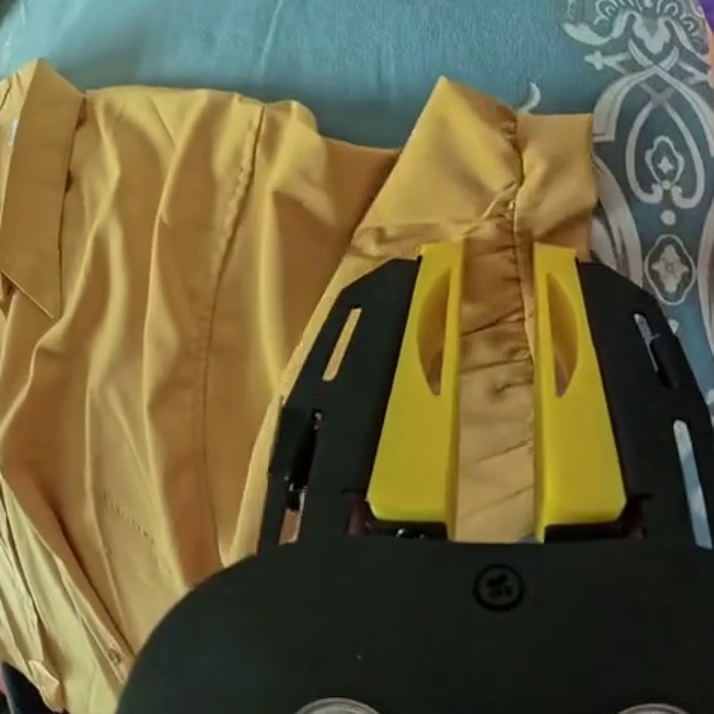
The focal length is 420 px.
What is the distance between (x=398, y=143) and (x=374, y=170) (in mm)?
22

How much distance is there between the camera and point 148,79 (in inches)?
11.06

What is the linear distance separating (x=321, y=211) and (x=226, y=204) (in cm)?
6.6

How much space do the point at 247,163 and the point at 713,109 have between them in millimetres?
272

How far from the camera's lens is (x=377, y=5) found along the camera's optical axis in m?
0.209

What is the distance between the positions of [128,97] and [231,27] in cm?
9.5

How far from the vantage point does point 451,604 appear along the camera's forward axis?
50 millimetres

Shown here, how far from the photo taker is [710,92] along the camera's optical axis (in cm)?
14.3

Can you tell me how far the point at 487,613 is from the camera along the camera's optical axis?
48 millimetres

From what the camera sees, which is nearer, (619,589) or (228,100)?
(619,589)

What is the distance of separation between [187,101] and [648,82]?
11.50 inches

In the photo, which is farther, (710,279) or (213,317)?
(213,317)

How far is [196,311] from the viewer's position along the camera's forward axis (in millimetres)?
256

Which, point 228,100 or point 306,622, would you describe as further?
point 228,100

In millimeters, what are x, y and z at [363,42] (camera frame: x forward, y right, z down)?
(214, -8, -187)

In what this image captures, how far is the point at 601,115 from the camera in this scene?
0.556 feet

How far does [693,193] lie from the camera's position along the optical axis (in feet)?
0.511

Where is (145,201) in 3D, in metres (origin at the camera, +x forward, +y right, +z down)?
(0.267, -0.150, -0.095)

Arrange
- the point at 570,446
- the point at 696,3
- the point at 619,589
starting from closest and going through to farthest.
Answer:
the point at 619,589, the point at 570,446, the point at 696,3

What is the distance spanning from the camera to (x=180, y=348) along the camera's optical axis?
0.838ft

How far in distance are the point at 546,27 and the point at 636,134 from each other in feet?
0.282

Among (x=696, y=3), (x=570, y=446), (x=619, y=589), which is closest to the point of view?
(x=619, y=589)

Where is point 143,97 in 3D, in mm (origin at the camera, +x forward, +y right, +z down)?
(266, -173, -175)
